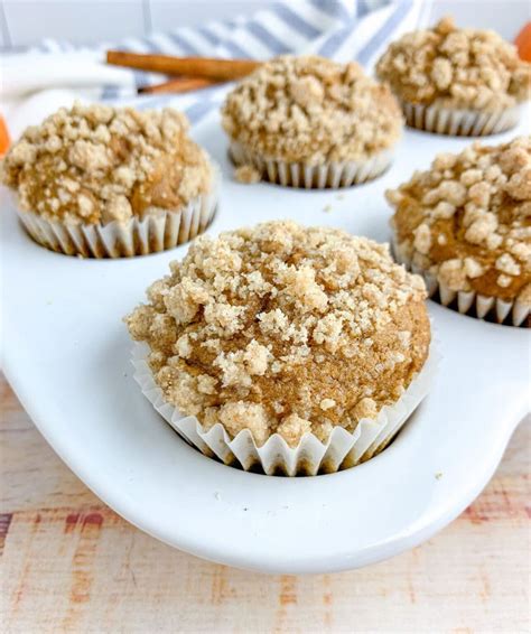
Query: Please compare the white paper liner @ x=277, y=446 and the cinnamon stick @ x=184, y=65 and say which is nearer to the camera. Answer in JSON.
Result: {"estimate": "white paper liner"}
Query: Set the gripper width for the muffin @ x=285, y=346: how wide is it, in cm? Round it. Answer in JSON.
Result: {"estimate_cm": 7}
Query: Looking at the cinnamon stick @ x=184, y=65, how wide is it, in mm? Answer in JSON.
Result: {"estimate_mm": 8}
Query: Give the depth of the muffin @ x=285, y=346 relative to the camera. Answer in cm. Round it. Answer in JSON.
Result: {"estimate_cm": 26}
